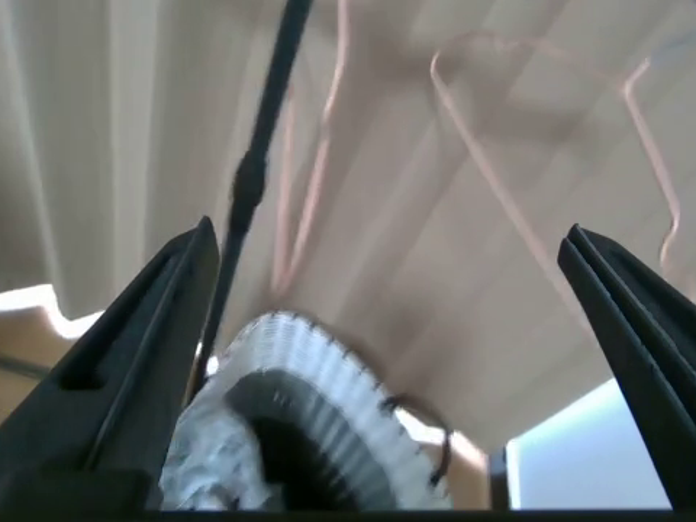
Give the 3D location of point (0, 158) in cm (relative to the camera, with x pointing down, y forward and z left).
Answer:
(-16.8, 77.8, 56.9)

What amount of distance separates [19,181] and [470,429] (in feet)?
3.830

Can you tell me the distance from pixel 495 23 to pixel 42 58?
59.8cm

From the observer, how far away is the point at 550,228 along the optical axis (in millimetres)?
796

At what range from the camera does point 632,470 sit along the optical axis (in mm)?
851

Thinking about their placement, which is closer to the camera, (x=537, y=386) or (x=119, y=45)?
(x=119, y=45)

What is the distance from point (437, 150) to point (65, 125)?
1.823ft

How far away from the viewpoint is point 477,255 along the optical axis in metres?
0.862

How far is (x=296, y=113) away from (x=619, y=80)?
0.429 metres

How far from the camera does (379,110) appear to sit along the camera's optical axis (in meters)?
0.651

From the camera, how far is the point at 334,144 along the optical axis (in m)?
0.697

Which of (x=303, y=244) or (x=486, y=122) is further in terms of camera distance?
(x=303, y=244)

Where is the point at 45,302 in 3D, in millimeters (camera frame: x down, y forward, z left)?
(92, 1056, 672)

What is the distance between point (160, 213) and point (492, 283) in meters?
0.639

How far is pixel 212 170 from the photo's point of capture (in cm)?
75.7

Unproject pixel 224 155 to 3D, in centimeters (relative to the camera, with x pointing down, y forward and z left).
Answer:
(-16.2, 73.0, 19.0)

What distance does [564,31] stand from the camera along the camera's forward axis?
554 millimetres

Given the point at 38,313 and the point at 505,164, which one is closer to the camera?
the point at 505,164

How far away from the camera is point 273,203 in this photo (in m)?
0.802

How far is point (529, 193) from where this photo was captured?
743mm

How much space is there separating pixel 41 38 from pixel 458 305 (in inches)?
32.45
